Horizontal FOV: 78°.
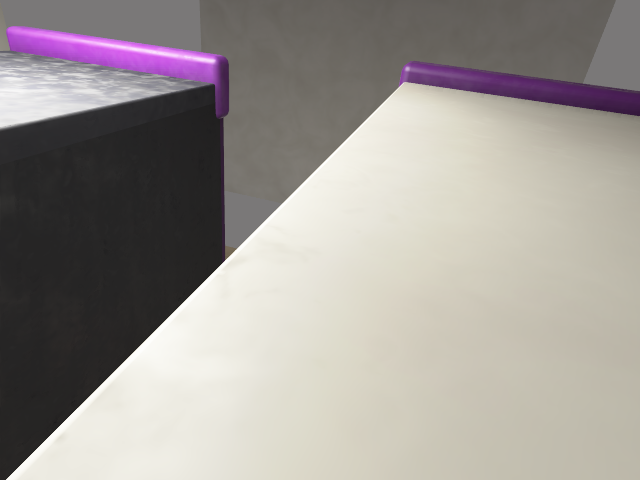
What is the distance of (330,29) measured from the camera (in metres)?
4.541

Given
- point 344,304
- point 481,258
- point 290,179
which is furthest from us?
point 290,179

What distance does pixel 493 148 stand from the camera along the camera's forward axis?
429 millimetres

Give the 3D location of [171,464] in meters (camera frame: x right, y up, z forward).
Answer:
(-0.038, -0.057, 0.100)

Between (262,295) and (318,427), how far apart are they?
0.063 m

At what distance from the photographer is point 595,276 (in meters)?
0.207

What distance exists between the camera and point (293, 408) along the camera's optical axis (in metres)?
0.119

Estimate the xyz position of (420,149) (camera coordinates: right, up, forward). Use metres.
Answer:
(0.099, 0.090, 0.393)

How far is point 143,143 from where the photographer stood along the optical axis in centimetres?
76.6

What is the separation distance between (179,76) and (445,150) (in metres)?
0.807

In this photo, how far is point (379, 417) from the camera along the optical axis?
11.9 centimetres

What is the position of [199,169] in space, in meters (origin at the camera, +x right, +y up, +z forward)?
(-0.298, 0.174, 0.982)

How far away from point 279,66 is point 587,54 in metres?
3.311

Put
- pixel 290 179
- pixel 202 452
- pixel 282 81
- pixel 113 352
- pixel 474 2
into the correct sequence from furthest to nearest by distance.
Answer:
pixel 290 179 → pixel 282 81 → pixel 474 2 → pixel 113 352 → pixel 202 452

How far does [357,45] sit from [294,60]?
0.785 metres

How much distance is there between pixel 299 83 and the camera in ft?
16.100

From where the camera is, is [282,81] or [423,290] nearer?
[423,290]

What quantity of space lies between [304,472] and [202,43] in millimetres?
5740

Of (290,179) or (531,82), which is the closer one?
(531,82)

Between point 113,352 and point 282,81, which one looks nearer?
point 113,352

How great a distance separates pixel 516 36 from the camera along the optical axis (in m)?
4.078

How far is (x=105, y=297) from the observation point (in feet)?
2.499

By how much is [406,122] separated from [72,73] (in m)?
0.791
